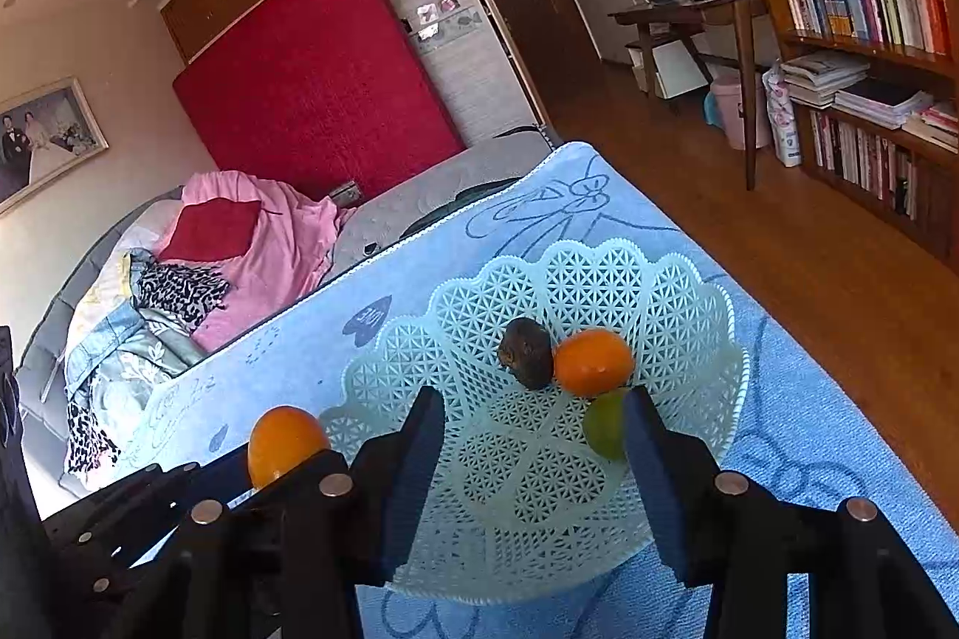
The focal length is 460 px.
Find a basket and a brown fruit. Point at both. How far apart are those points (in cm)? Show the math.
Basket: at (534, 487), depth ≈ 20.7 cm
Brown fruit: at (526, 353), depth ≈ 25.1 cm
Offset across the image ≈ 6.1 cm
Depth offset = 25.1 − 20.7 = 4.4 cm
Distance = √(offset across the image² + depth offset²) = √(6.1² + 4.4²) = 7.5 cm
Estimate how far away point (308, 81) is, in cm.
261.3
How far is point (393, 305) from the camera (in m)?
0.44
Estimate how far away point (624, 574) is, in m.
0.16
